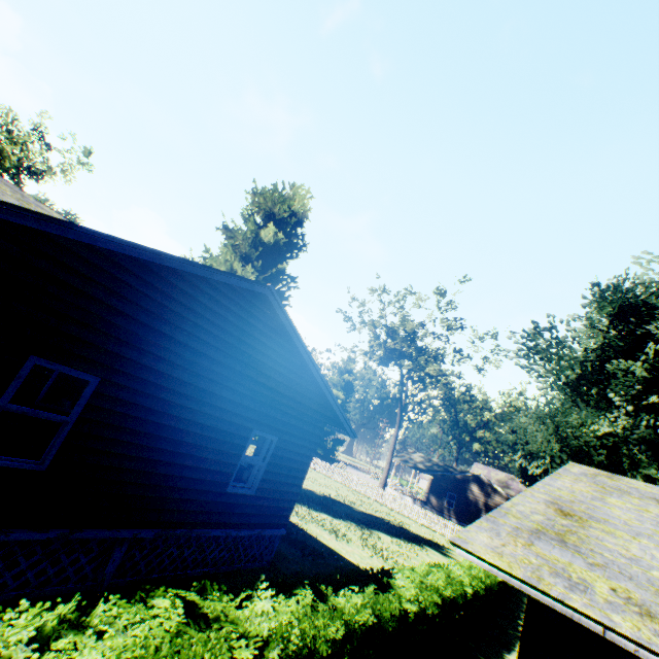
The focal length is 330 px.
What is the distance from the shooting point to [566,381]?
688 inches

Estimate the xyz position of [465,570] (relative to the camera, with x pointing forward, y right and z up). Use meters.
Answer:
(11.39, 4.72, -8.35)

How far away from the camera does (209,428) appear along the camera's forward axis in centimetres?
759

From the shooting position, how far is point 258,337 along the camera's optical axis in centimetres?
838

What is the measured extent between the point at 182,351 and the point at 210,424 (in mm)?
1921

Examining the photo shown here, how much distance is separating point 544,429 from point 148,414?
151ft

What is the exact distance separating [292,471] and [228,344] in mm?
4884

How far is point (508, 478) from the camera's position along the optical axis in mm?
71750

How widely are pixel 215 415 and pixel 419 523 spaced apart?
29983 millimetres

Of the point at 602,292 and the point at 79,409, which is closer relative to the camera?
the point at 79,409

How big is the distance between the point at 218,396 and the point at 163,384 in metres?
1.39

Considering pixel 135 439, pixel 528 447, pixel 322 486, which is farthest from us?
pixel 528 447

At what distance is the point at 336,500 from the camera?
24.3 m

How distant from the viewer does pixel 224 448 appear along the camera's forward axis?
8.01 metres

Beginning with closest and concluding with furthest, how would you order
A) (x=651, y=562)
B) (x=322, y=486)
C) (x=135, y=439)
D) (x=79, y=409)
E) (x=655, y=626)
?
(x=655, y=626), (x=651, y=562), (x=79, y=409), (x=135, y=439), (x=322, y=486)

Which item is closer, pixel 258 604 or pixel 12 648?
pixel 12 648

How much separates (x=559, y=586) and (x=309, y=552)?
10.9 meters

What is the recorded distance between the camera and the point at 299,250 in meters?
24.4

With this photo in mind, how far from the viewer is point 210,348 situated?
7.33 m

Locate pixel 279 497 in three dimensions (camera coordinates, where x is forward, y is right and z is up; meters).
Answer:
(9.84, -1.49, -5.03)

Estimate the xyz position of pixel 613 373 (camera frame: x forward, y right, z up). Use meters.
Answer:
(16.89, 14.54, -2.24)

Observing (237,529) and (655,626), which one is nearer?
(655,626)

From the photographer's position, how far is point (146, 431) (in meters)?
6.46
